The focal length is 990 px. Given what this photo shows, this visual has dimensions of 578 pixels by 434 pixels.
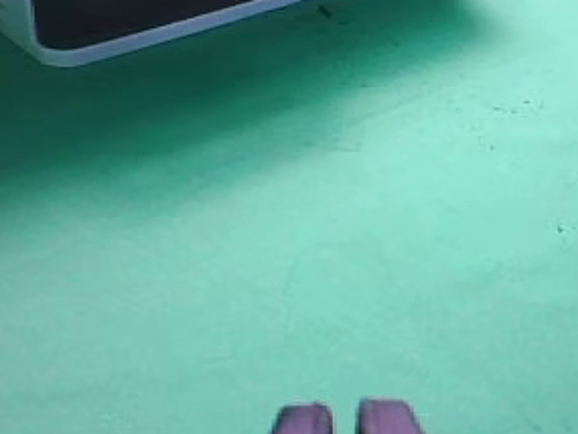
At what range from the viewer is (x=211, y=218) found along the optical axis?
0.502 m

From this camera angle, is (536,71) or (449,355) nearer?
(449,355)

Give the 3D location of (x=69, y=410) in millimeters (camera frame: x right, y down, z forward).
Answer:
(-86, 76, 399)

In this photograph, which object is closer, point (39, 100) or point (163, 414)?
point (163, 414)

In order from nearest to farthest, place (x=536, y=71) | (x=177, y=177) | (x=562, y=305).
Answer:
1. (x=562, y=305)
2. (x=177, y=177)
3. (x=536, y=71)

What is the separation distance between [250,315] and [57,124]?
7.44 inches

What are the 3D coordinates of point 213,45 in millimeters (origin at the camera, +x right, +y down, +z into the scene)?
(-48, -111, 649)

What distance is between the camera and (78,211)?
0.501m

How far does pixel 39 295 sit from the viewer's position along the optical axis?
1.481ft

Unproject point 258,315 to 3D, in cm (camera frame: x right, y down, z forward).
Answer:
(-1.4, 4.4, 44.5)

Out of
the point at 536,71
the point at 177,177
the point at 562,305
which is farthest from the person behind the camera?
the point at 536,71

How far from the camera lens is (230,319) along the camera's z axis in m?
0.443

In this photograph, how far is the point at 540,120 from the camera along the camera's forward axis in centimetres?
59.0

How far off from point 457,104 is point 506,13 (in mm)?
142

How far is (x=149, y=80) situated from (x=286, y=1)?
142 millimetres

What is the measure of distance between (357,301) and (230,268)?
0.063 m

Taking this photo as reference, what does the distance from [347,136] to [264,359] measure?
184 millimetres

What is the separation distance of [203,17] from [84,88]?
0.108 meters

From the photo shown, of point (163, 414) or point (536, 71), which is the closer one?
point (163, 414)

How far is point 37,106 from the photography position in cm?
57.9

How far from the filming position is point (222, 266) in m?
0.472

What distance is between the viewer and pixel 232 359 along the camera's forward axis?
42.4 centimetres

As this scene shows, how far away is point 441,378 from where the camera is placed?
418 mm
